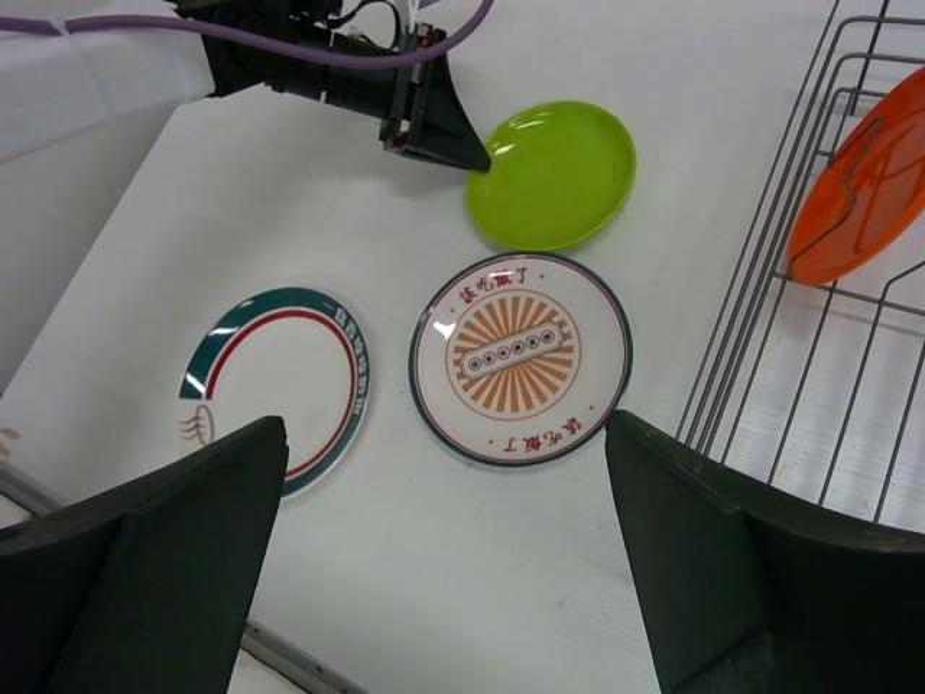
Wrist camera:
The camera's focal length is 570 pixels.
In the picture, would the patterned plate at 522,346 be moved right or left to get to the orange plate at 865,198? right
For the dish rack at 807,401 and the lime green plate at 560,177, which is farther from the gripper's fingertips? the lime green plate
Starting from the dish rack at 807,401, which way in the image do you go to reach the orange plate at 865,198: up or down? up
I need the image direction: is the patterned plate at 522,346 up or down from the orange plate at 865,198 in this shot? down
